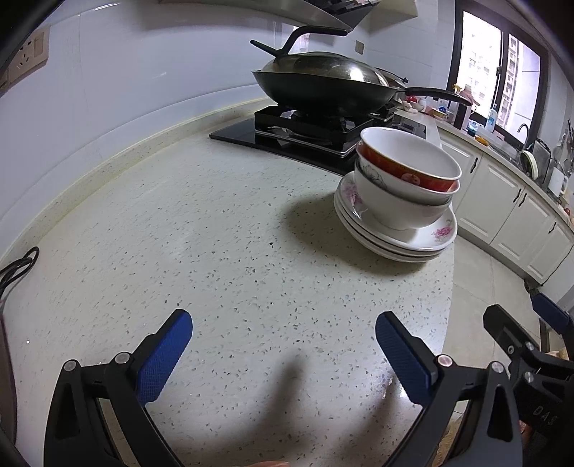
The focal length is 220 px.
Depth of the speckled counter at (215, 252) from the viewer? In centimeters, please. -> 22.3 centimeters
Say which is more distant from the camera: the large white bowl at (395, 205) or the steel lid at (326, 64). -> the steel lid
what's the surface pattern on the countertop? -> It's covered in fine speckles.
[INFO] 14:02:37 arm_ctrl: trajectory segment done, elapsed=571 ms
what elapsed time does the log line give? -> 571 ms
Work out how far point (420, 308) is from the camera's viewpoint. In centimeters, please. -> 18.2 centimeters
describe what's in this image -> A kitchen counter with stacked bowls and plates near a stove holding a lidded wok, with black robot grippers at the bottom and white cabinets and a window behind.
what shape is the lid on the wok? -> It's a round, shallow dome.
